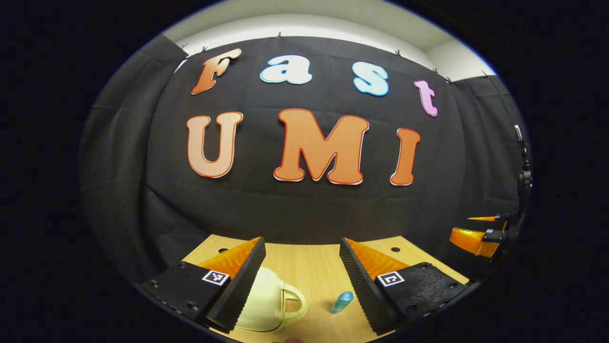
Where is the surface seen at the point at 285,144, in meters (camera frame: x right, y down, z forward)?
(-0.072, -0.136, 0.588)

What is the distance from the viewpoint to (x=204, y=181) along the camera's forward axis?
0.596 metres

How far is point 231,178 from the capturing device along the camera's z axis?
60.8 centimetres

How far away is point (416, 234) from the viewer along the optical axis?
2.352ft

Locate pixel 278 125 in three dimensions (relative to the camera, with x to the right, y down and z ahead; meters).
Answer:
(-0.104, -0.225, 0.581)

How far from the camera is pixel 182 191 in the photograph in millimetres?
601

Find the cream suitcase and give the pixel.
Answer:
(266, 305)

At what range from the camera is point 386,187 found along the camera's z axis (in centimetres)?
65.8

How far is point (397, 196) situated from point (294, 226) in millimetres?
551

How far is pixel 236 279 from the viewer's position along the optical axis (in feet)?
0.217

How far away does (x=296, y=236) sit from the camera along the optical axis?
69.2 centimetres

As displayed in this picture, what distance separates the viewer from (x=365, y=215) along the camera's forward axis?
2.222 feet

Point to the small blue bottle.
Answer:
(342, 302)

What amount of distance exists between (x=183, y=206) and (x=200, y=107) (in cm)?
58.1

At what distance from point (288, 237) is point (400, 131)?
0.812 metres

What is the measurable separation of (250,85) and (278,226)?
755mm
